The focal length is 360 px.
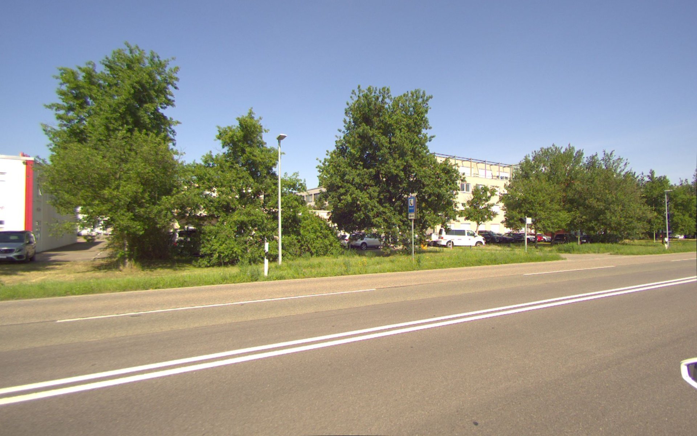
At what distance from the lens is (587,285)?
8.55 m

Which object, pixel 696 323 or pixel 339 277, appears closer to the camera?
pixel 696 323

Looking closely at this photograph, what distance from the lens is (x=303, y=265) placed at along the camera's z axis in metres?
13.0

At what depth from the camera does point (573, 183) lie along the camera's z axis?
1534 inches

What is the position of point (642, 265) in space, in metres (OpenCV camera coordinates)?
(10.80, 1.60, 13.24)

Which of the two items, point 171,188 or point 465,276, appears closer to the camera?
point 465,276

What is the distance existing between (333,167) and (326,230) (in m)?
3.68

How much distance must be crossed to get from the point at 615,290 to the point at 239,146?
1885 cm

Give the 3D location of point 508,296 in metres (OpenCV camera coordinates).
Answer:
(3.16, 1.47, 7.19)

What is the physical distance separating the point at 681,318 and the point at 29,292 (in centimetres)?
1277

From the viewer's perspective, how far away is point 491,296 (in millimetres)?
7284

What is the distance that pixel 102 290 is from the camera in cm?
863

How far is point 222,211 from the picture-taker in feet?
65.1

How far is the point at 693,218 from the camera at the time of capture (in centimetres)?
5456

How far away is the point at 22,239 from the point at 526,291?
1052 inches

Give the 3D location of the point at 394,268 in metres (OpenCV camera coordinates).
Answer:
(1.58, 1.68, 13.19)

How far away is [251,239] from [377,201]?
775cm

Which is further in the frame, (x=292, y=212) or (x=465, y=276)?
(x=292, y=212)

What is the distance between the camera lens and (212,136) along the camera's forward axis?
21809mm

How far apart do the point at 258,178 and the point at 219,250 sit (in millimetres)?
5517

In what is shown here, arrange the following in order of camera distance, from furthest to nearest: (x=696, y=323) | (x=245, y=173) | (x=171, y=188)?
(x=245, y=173), (x=171, y=188), (x=696, y=323)

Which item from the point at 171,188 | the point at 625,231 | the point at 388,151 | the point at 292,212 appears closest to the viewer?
the point at 171,188

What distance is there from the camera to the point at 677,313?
5974 mm
